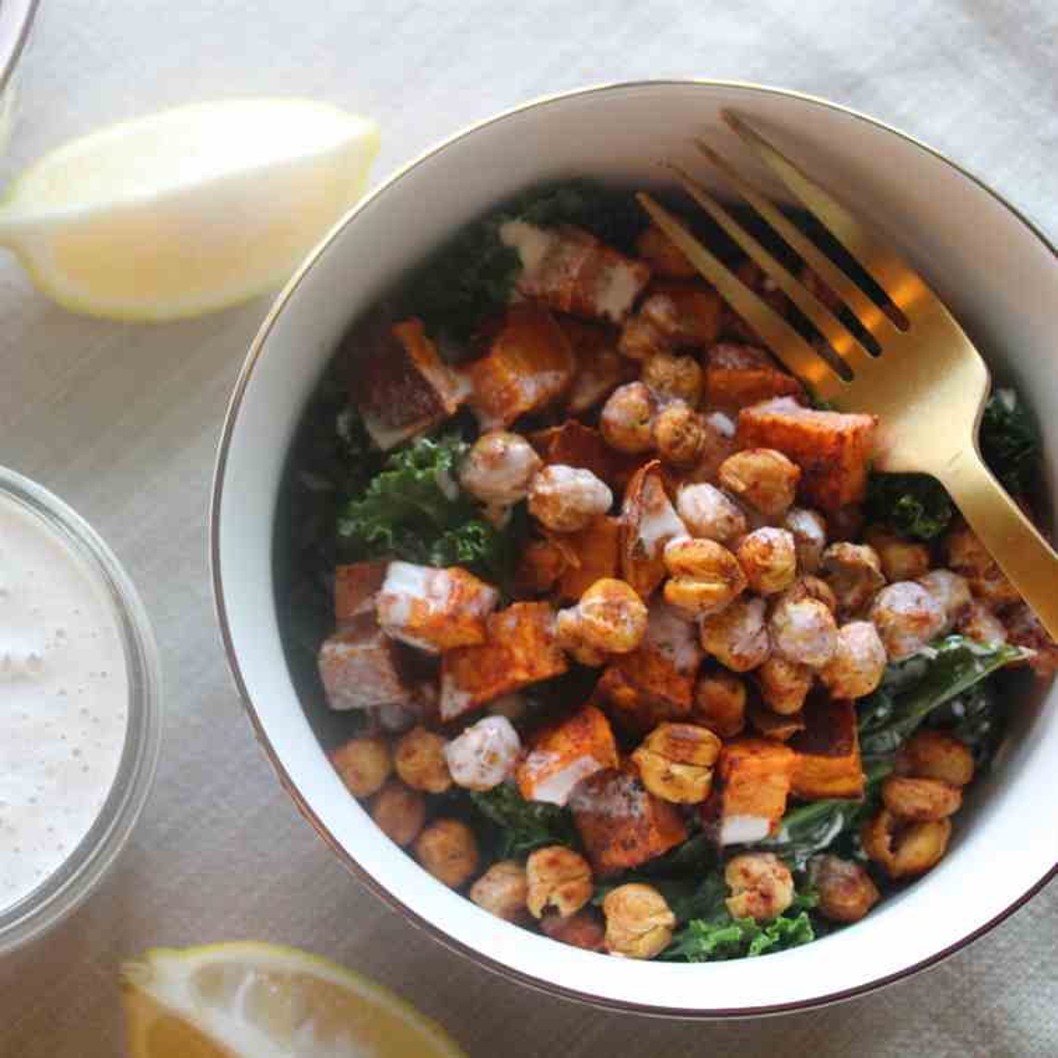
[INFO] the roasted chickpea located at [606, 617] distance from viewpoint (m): 0.292
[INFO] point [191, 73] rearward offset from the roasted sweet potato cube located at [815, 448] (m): 0.045
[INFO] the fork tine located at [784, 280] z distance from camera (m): 0.310
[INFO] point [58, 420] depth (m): 0.339
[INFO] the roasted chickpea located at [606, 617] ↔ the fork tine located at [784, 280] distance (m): 0.060
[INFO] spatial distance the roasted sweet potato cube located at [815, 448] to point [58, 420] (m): 0.125
